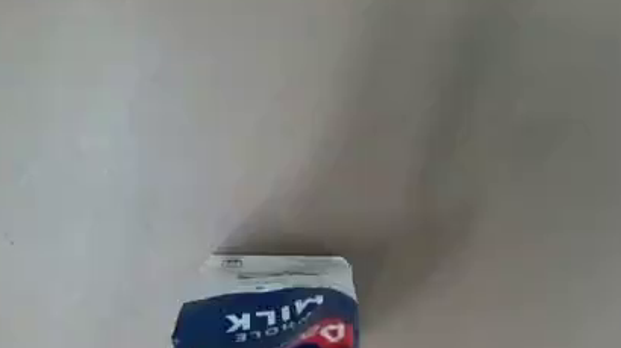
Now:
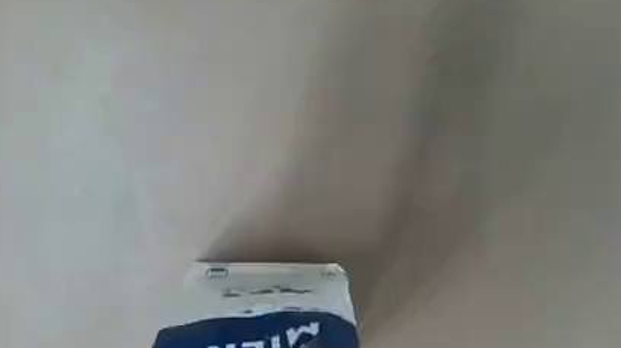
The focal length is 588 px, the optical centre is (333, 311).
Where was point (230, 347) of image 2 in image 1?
[246, 316]
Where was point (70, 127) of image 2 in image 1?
[105, 133]
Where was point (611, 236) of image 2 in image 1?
[595, 235]
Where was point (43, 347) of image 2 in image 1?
[75, 332]
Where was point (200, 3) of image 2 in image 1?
[223, 23]
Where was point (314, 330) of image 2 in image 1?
[319, 300]
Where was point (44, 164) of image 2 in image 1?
[82, 165]
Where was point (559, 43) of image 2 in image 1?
[545, 58]
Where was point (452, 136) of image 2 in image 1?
[448, 142]
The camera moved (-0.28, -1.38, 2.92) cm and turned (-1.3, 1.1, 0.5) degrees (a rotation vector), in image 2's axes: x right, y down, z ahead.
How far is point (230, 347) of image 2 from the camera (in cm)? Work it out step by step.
Same point in image 1: (246, 316)
Lens distortion: small
With the camera's turn undone = (246, 316) rotated by (1.3, -1.1, -0.5) degrees = (234, 303)
Disparity in y = 303 - 347 = -44 px
Pixels from centre = 303 - 311 = -8 px
Depth = (focal length × move down - pixels from centre × move ahead) / disparity = (588 × (-1.38) - (-8) × 2.92) / (-44) = (-811.44 - (-23.36)) / (-44) = -788.08 / (-44) = 17.9 cm
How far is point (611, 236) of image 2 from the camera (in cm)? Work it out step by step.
Same point in image 1: (595, 235)
Lens distortion: small
With the camera's turn undone = (595, 235) rotated by (1.3, -1.1, -0.5) degrees = (582, 220)
Disparity in x = 582 - 611 = -29 px
Pixels from centre = 582 - 333 = 249 px
Depth = (focal length × move right - pixels from centre × move ahead) / disparity = (588 × (-0.28) - 249 × 2.92) / (-29) = (-164.64 - 727.08) / (-29) = -891.72 / (-29) = 30.7 cm
